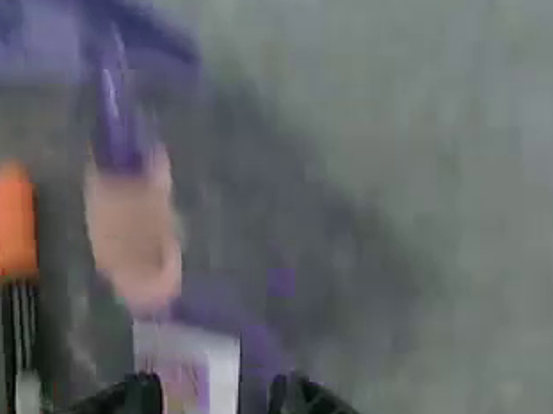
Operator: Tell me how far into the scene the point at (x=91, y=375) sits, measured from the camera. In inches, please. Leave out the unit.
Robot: 9.0
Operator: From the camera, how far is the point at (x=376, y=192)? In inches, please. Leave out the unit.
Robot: 10.7
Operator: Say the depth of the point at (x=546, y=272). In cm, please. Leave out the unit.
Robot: 25.3
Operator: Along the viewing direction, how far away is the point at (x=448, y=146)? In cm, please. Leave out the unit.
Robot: 28.5
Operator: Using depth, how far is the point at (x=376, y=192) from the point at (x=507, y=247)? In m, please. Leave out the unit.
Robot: 0.045
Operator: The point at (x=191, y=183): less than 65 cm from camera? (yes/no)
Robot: yes
